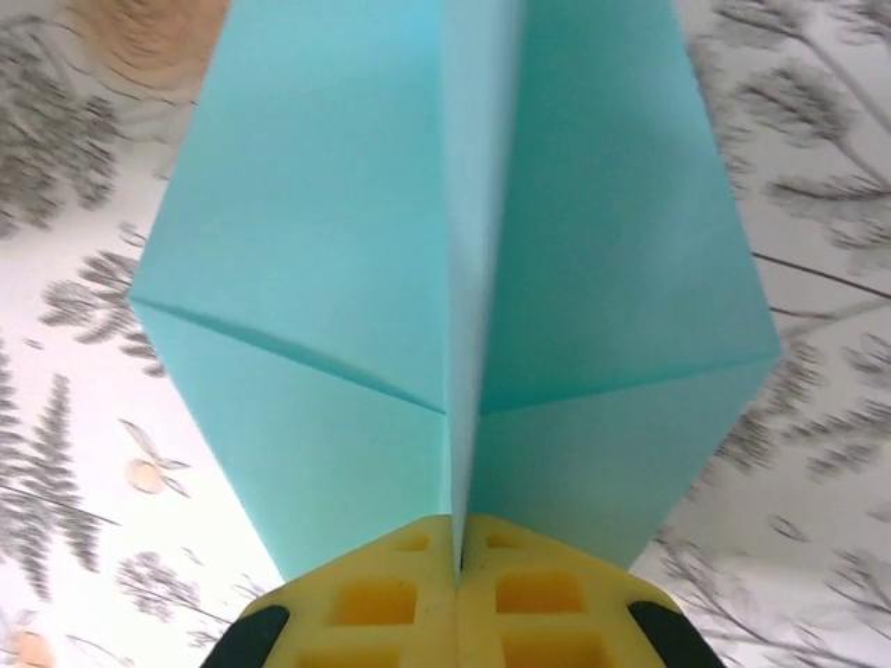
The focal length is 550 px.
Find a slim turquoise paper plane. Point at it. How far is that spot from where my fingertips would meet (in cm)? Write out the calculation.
Where the fingertips would meet: pixel (456, 540), depth: about 9.3 cm
Slim turquoise paper plane: pixel (447, 279), depth: about 8.6 cm
Ahead = object depth - fingertip depth = 8.6 - 9.3 = -0.7 cm
Right of the fingertips: about -0.1 cm
Down from the fingertips: about -4.4 cm
Total distance = sqrt(ahead^2 + right^2 + down^2) = sqrt((-0.7)^2 + (-0.1)^2 + (-4.4)^2) = 4.5 cm
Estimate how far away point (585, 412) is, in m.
0.09
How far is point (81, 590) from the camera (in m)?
0.14
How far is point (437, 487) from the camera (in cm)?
9.1
